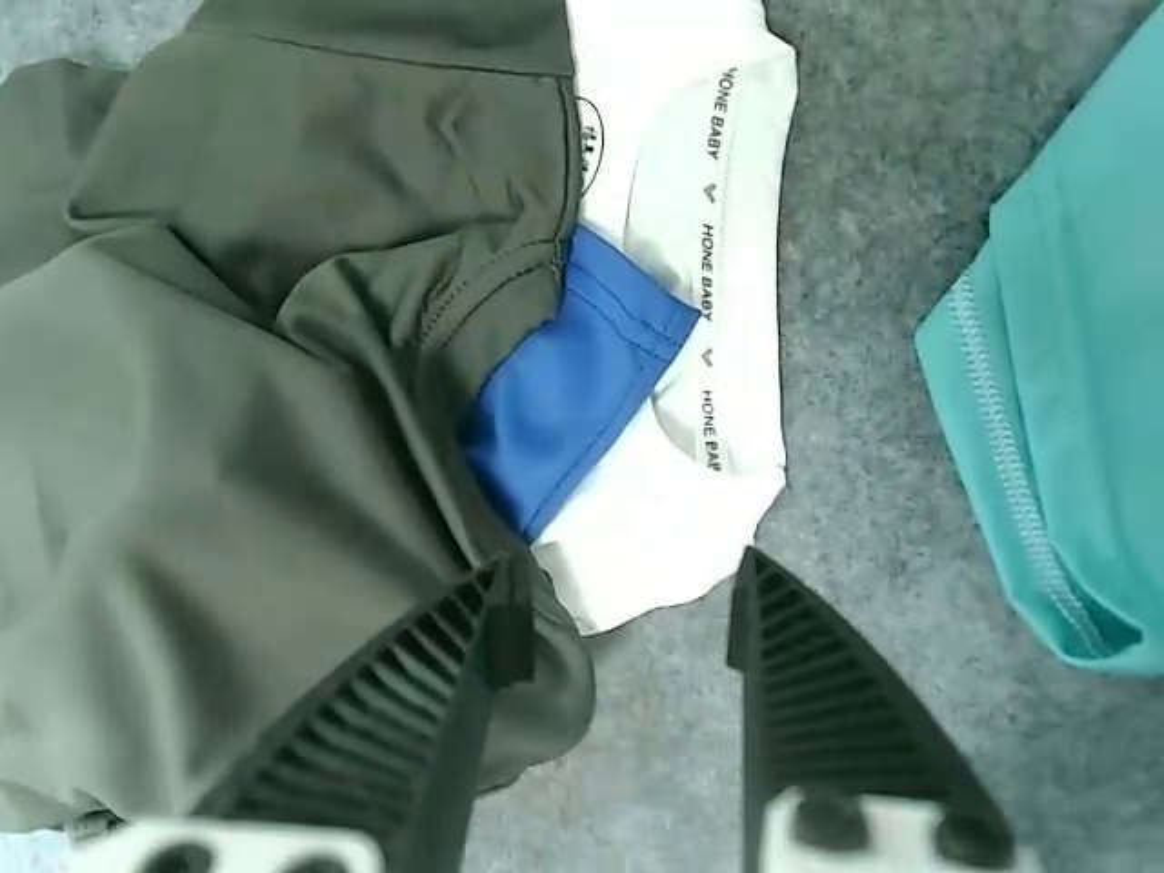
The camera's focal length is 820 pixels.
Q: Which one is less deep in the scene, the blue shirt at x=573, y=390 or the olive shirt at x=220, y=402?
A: the olive shirt
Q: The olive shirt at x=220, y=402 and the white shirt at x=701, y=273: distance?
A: about 13.7 cm
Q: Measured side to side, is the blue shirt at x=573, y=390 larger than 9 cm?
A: nope
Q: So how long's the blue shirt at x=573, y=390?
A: about 8.0 cm
